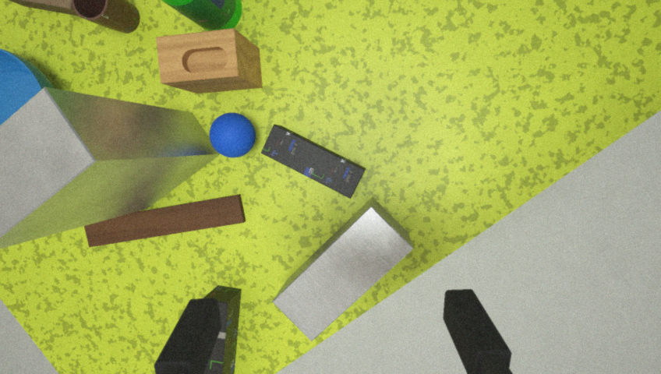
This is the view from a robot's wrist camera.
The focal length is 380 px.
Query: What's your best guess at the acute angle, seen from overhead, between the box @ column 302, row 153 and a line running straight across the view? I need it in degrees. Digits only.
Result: 26
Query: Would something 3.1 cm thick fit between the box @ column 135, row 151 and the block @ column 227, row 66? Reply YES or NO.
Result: NO.
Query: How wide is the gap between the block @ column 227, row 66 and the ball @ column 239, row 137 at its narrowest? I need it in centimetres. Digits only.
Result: 2.2
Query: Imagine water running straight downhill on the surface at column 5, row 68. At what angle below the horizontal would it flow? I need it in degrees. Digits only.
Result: 39
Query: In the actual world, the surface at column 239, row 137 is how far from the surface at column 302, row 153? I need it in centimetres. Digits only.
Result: 5.5
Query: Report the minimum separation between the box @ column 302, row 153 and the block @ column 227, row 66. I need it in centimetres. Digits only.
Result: 3.8
